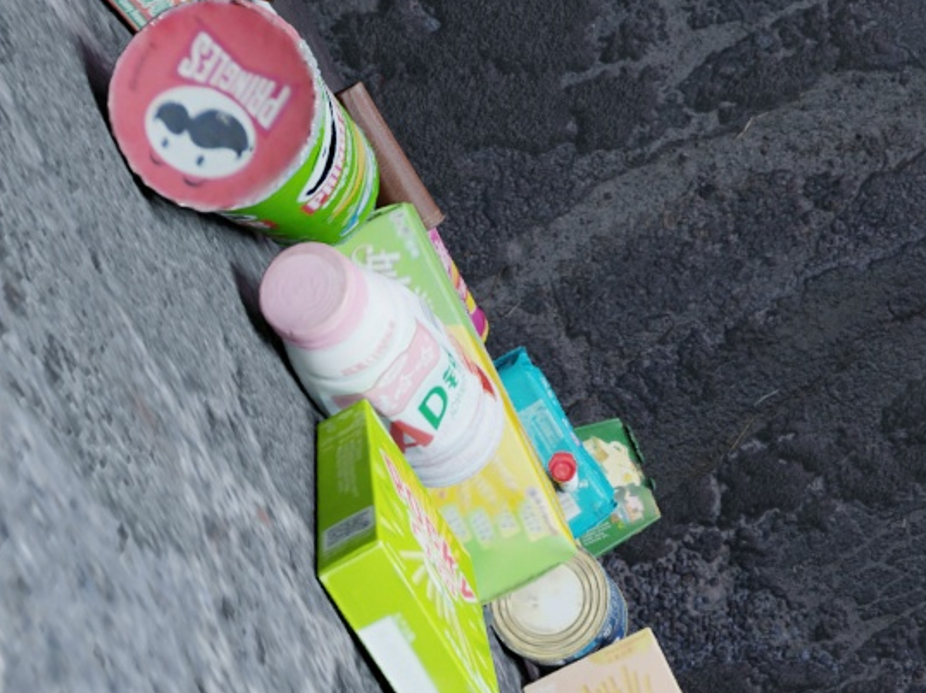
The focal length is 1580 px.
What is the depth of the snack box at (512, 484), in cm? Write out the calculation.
Edges: (363, 221), (530, 581)
True size: about 22.2 cm
Size in pixels = sqrt((530 - 363)^2 + (581 - 221)^2) = 397 px
Depth = focal length * true size / size in pixels = 1580 * 22.2 / 397 = 88.4 cm
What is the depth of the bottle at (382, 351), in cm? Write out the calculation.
Edges: (262, 275), (499, 447)
True size: about 13.0 cm
Size in pixels = sqrt((499 - 262)^2 + (447 - 275)^2) = 293 px
Depth = focal length * true size / size in pixels = 1580 * 13.0 / 293 = 70.1 cm
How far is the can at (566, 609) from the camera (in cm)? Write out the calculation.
Edges: (505, 648), (615, 585)
True size: about 7.8 cm
Size in pixels = sqrt((615 - 505)^2 + (648 - 585)^2) = 127 px
Depth = focal length * true size / size in pixels = 1580 * 7.8 / 127 = 97.0 cm
